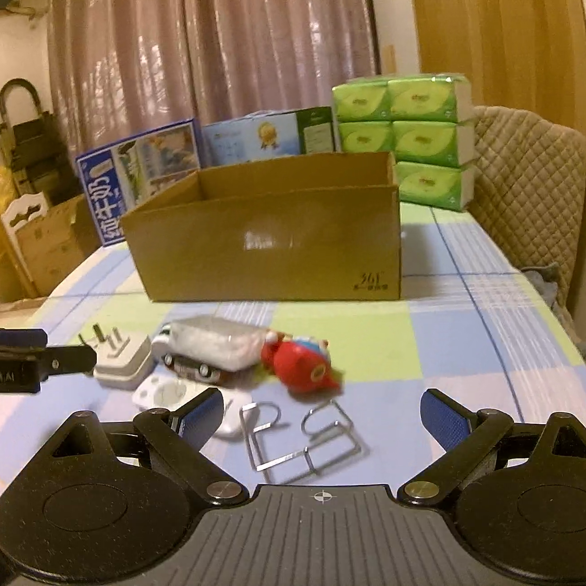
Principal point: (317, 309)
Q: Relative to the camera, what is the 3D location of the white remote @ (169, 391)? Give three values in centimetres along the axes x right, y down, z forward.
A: (-13.0, 6.7, 26.1)
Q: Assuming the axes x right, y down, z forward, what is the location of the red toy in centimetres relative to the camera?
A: (-1.6, 3.5, 24.3)
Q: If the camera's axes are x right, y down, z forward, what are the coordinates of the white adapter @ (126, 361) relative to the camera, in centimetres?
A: (-18.5, 4.7, 28.0)
